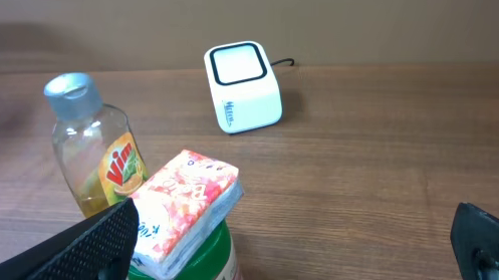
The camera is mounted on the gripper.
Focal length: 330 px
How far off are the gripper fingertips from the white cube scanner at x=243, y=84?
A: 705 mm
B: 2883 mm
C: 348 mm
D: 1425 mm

C

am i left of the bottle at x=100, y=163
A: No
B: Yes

A

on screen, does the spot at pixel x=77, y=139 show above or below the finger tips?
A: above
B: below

A

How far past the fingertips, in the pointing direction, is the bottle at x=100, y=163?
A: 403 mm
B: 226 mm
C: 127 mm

C

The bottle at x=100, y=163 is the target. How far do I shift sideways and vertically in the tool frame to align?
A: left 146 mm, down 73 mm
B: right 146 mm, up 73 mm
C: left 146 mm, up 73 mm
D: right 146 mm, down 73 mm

A

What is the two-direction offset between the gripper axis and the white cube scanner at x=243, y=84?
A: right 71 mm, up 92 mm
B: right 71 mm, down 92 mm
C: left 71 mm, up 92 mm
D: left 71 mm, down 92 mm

D

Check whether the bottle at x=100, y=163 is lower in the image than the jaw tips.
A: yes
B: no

B

